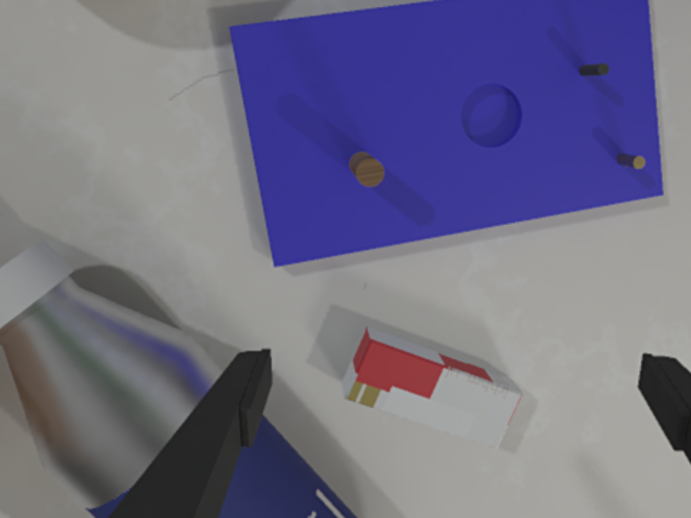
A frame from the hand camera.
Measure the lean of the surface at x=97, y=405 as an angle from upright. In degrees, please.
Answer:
64
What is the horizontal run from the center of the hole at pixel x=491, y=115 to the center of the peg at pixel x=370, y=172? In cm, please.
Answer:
5.0
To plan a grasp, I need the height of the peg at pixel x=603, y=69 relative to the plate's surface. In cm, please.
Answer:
1.5
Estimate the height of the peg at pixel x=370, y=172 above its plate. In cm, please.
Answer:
2.5
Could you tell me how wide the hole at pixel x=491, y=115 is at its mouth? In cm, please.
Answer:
2.3
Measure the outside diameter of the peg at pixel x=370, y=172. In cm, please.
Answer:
0.9
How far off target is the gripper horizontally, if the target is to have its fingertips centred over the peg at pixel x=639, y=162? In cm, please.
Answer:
9.8
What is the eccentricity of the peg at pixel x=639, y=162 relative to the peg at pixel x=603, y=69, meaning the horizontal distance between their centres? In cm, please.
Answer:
3.6
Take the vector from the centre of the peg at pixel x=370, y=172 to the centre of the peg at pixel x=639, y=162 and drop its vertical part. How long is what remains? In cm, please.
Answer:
9.8
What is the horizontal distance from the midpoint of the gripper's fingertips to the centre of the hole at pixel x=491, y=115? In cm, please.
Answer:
5.8
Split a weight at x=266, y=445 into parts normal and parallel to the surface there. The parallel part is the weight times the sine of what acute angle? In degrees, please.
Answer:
73
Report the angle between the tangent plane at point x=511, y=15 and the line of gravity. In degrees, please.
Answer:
90
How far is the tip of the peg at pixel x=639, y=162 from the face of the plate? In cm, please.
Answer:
1.3
